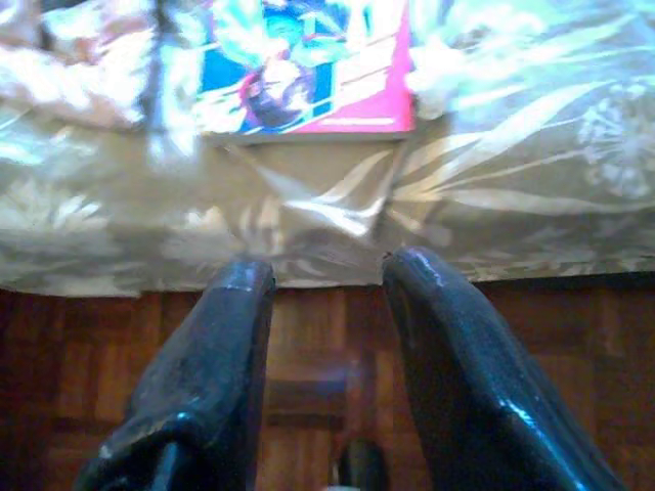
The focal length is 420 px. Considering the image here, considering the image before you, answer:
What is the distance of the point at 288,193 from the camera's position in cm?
34.5

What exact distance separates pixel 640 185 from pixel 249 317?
0.364 meters

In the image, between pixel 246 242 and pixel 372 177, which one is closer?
pixel 372 177

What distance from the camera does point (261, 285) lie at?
80 mm

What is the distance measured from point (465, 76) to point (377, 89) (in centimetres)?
6.9

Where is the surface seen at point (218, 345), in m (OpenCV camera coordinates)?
(-0.017, 0.015, 0.063)

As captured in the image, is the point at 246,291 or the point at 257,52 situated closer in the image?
the point at 246,291

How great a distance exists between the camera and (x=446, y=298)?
0.235 feet

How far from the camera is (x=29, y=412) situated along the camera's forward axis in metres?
0.840

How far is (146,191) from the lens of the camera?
1.183 feet

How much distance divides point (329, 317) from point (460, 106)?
47.3 centimetres

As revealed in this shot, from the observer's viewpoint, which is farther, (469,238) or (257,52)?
(469,238)

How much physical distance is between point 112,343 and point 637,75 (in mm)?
896

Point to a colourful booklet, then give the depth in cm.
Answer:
[307, 65], 31.3 cm

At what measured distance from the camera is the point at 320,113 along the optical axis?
308 millimetres

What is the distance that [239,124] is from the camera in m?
0.316

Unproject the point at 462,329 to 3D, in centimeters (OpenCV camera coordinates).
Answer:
(2.1, 1.4, 6.6)

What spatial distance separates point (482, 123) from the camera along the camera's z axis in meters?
0.315
